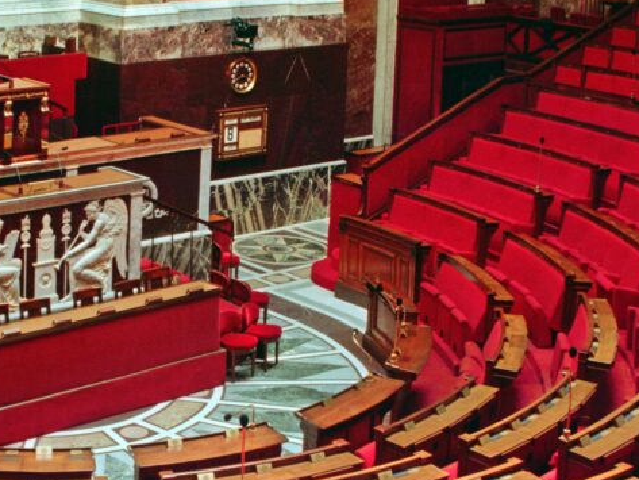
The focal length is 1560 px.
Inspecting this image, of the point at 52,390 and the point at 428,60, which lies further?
the point at 428,60

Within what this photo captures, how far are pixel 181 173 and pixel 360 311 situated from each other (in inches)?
69.6

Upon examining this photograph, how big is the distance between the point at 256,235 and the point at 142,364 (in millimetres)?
4239

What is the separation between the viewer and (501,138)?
13.1 metres

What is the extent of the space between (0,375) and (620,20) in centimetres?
773

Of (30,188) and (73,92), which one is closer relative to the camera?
(30,188)

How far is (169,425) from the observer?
968 centimetres

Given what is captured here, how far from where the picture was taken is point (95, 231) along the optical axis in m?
10.6

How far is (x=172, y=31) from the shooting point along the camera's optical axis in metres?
13.2

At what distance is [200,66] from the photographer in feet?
44.1

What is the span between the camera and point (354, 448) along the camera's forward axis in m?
8.54

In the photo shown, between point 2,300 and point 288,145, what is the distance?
4653 millimetres

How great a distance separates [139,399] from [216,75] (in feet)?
14.4

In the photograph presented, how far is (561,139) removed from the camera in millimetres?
12629

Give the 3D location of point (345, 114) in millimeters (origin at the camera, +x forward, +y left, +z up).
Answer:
(14988, -241, 1196)

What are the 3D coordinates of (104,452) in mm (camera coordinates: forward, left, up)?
(9150, 1275, -1259)

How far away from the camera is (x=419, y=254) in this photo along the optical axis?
11.4 m

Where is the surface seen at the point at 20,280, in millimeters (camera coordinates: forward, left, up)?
(10262, 1985, -267)

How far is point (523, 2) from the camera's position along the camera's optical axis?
1640cm

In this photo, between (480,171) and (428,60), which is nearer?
(480,171)

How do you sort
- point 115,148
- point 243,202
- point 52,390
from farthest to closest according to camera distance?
point 243,202, point 115,148, point 52,390

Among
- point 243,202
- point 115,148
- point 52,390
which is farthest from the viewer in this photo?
point 243,202

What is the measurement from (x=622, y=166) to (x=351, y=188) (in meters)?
2.29
